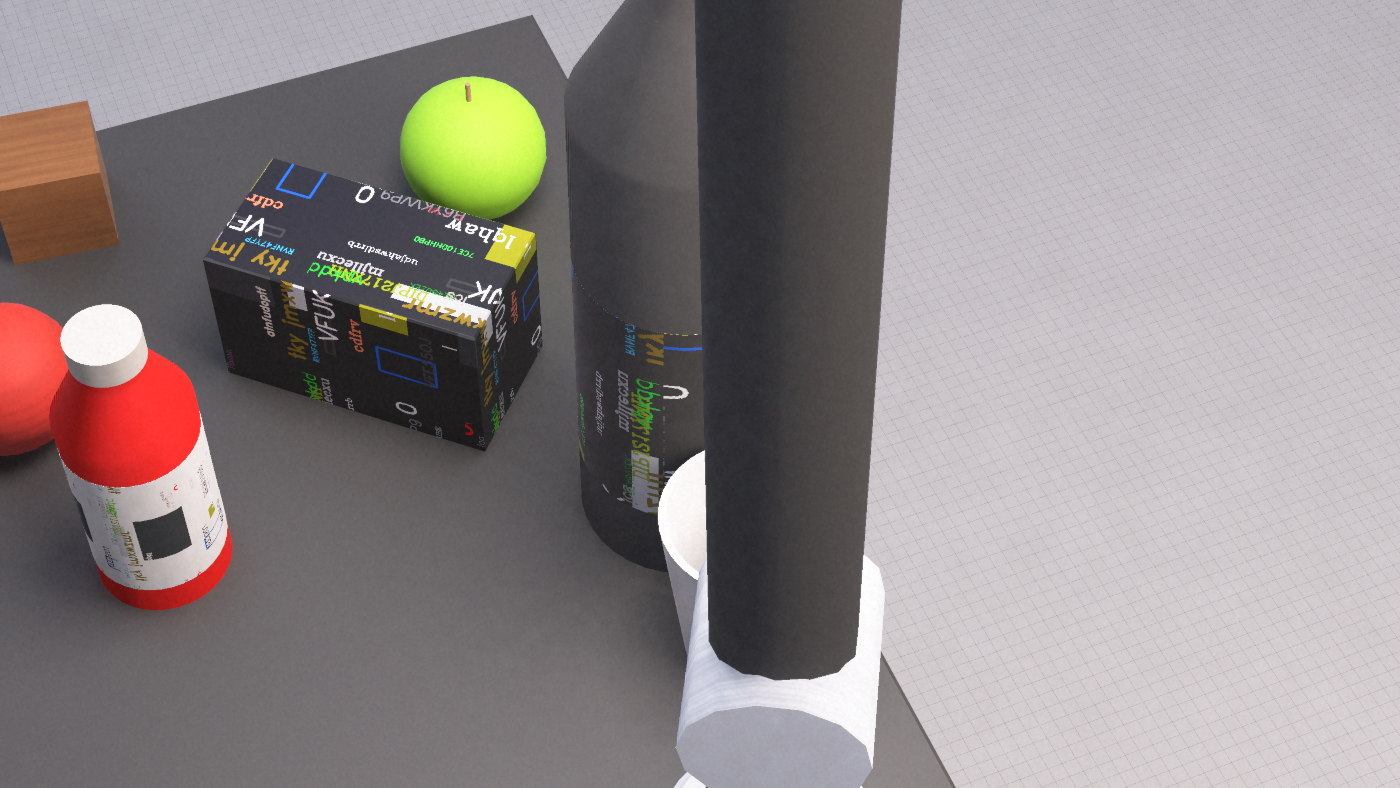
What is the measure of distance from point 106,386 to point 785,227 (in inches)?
15.17

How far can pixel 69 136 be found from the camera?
1.061 metres

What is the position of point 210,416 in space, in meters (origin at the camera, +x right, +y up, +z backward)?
(-0.216, -0.010, -1.021)

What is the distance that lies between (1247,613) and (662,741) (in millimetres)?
888

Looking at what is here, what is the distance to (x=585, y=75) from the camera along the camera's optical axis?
804 mm

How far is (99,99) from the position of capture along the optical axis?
2025 millimetres

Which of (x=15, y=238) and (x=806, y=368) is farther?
(x=15, y=238)

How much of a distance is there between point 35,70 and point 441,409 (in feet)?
3.905

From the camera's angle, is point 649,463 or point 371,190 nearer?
point 649,463

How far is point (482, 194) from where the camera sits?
1.059 m

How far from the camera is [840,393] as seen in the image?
0.623 m

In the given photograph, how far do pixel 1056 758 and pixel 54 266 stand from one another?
0.840 meters

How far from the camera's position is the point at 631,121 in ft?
2.581

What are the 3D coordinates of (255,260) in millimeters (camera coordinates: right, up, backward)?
(-188, 56, -977)

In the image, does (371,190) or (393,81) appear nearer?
(371,190)

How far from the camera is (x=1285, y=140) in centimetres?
201.4

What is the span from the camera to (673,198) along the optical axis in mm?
795
